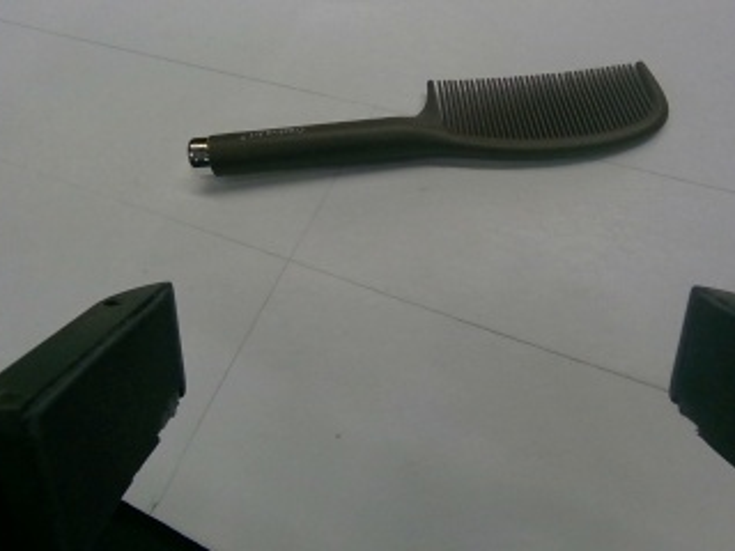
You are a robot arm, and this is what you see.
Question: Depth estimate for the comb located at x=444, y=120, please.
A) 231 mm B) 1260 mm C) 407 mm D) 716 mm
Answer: A

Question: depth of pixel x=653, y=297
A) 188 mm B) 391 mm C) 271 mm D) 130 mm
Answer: A

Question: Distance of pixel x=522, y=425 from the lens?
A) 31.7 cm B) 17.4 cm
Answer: B

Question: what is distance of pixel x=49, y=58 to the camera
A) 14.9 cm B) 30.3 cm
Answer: B

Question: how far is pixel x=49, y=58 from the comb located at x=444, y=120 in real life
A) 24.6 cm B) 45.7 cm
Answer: A

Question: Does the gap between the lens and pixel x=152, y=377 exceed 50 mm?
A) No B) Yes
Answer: B

